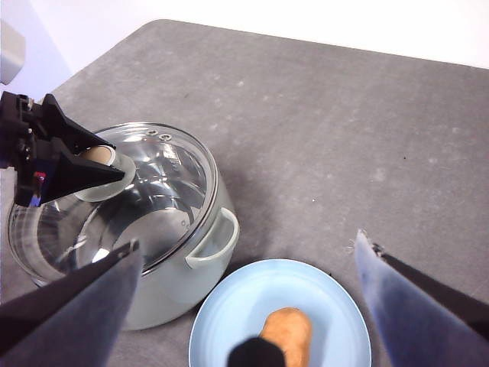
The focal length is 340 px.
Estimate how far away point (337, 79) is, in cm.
70.9
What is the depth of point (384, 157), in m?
0.559
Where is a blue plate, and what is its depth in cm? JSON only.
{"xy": [267, 286], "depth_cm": 44.4}
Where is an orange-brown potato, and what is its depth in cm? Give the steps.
Position in the image: (287, 328)
Opposite edges: (261, 333), (310, 339)
Span in the image = √((310 − 261)² + (339 − 333)²) = 49 px
True span ≈ 5.2 cm
Depth = focal length × true span ÷ span in the image = 340 × 5.2 ÷ 49 = 36.1 cm
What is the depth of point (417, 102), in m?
0.629
